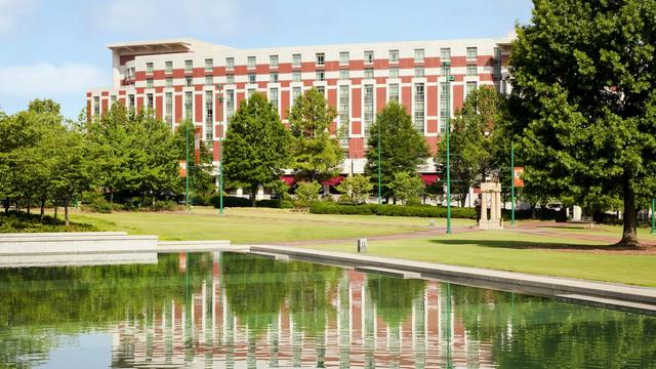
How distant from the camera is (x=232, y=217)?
70188mm

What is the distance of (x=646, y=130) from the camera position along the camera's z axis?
33.8 m

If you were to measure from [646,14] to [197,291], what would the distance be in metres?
22.3

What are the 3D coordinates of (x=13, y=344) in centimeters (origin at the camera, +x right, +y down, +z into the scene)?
(-472, 241, 1283)

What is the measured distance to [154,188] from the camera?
79812 millimetres

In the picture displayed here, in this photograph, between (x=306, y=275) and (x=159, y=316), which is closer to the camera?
(x=159, y=316)

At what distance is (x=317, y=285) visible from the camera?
22.0 meters

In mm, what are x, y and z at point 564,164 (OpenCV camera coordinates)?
(9294, -786, 33562)

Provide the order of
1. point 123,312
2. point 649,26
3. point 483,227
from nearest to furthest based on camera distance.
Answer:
point 123,312, point 649,26, point 483,227

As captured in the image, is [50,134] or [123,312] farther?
[50,134]

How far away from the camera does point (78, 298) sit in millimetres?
19125

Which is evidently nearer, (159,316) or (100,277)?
(159,316)

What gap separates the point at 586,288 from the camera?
62.3 ft

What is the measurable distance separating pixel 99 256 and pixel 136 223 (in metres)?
20.3

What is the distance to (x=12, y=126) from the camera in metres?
44.9

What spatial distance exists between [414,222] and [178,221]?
18.9 metres

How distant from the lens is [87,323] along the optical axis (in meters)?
15.2

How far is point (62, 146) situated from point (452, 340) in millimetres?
39170

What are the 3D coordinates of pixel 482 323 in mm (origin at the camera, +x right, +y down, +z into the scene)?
(2728, 2456, 15086)

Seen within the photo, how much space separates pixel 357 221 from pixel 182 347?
178 ft

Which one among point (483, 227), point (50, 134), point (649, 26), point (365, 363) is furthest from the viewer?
point (483, 227)

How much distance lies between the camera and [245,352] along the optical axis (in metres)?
12.2

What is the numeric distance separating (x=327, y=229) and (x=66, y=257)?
2208cm
